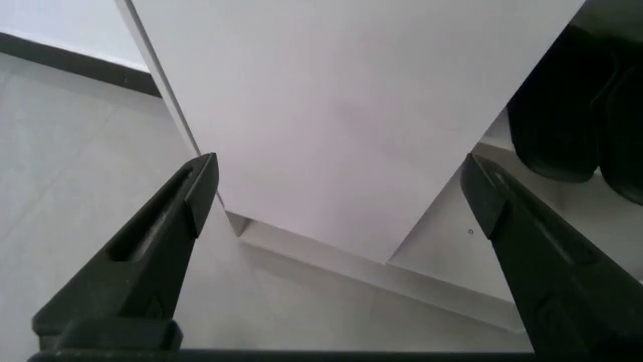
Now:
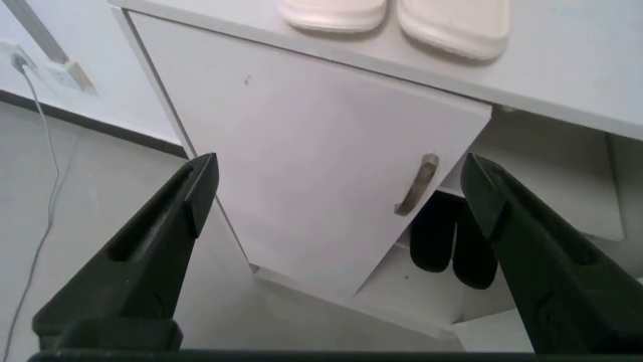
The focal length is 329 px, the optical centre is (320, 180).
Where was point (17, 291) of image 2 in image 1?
out of view
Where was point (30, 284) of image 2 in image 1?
out of view
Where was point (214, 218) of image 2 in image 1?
hidden
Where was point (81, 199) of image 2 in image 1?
[14, 143]
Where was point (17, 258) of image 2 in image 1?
out of view
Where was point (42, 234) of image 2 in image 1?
out of view
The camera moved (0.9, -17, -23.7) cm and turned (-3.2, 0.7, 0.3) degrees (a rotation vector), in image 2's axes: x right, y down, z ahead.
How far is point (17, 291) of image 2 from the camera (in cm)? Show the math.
Same point in image 1: out of view, so can't triangulate
Depth by eye ≈ 81.8 cm
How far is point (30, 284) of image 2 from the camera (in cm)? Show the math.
Same point in image 1: out of view, so can't triangulate
Depth by eye ≈ 82.5 cm
